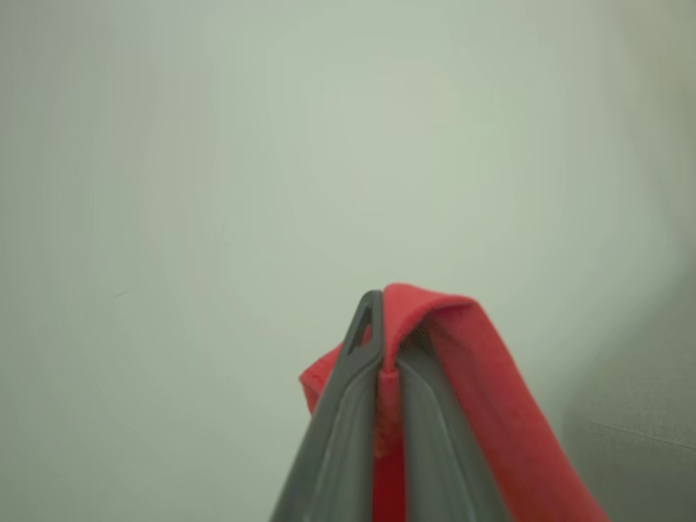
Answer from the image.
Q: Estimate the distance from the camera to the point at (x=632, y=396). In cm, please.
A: approx. 51.5 cm
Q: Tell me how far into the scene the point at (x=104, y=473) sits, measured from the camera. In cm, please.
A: approx. 62.9 cm
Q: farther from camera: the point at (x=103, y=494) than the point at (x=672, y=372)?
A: yep
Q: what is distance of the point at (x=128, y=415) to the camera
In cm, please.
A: approx. 60.4 cm
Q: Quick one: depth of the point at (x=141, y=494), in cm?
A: approx. 63.7 cm
